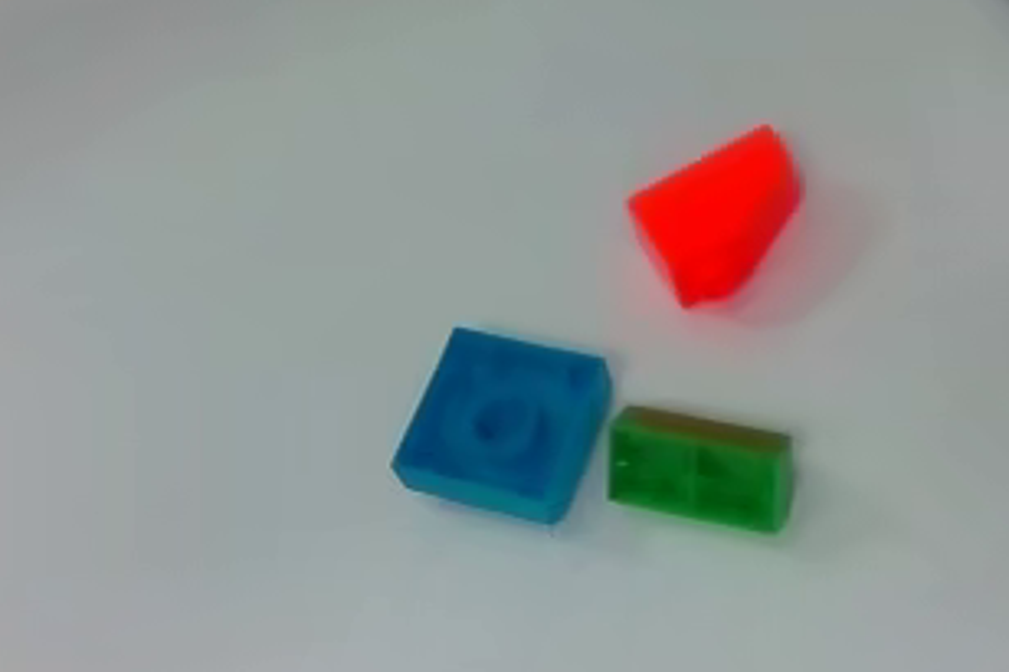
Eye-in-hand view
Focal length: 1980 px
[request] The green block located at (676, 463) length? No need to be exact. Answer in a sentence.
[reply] It measures roughly 3 cm.
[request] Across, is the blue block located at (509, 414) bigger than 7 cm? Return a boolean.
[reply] False
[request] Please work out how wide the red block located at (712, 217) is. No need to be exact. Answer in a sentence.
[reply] That'd be about 3 cm.
